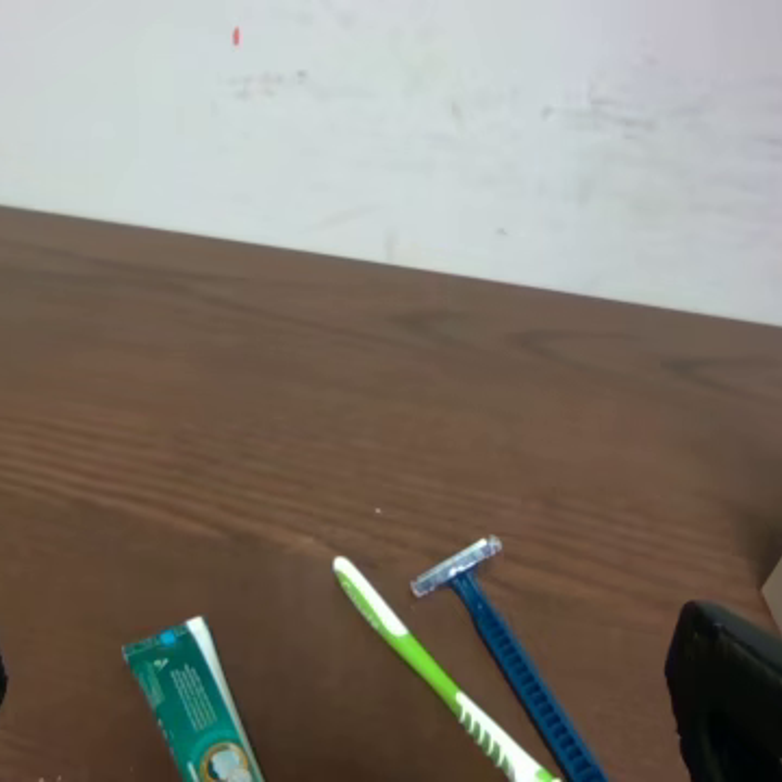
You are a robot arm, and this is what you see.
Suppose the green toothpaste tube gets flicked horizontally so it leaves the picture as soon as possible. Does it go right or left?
left
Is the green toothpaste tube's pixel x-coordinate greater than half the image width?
no
